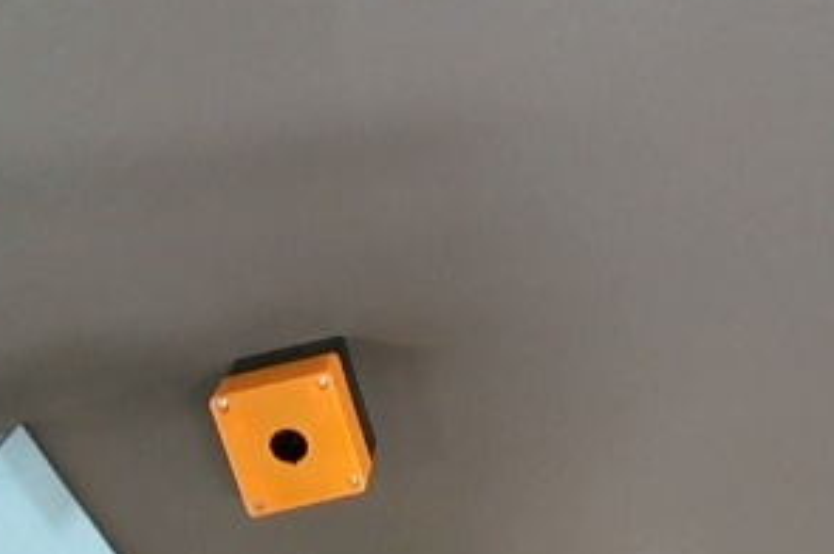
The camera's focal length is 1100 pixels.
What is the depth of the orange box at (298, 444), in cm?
64.4
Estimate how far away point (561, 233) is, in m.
0.66
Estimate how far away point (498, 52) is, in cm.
62.9
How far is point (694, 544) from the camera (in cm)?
72.9
